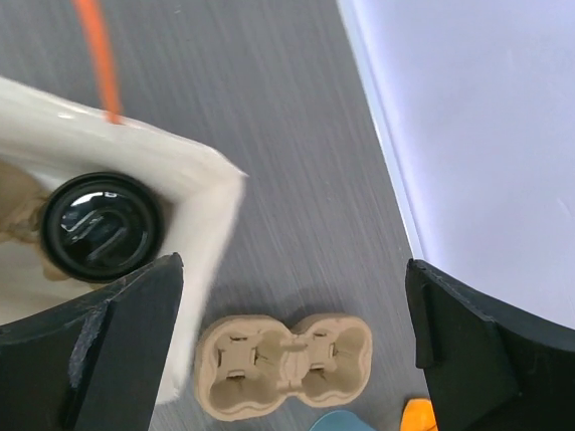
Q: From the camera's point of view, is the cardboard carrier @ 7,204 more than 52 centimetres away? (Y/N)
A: N
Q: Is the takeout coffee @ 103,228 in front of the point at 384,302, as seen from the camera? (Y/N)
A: Y
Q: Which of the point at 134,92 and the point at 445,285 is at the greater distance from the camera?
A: the point at 134,92
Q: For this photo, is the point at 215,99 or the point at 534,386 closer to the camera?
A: the point at 534,386
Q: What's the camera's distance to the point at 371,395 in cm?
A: approximately 56.7 centimetres
